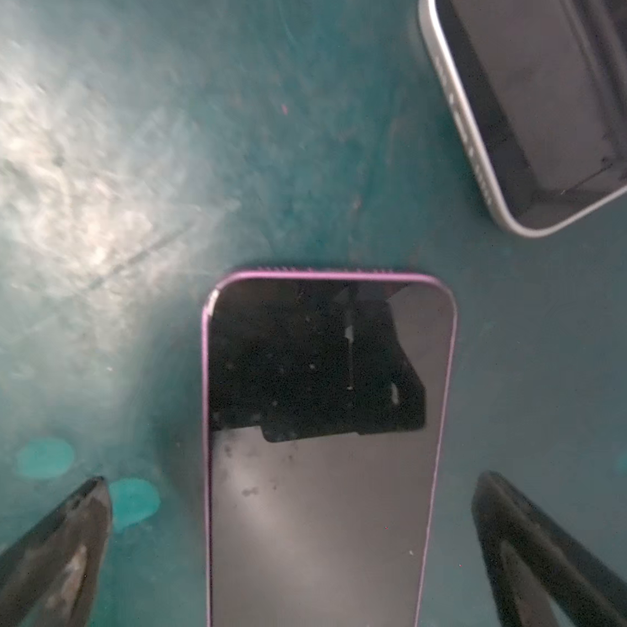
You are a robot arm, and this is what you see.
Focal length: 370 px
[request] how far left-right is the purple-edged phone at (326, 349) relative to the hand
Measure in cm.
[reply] Right: 1 cm
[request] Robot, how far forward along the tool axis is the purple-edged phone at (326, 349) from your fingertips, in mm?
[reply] 30 mm
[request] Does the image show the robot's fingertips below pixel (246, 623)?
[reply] No
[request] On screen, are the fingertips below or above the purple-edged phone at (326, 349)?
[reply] Below
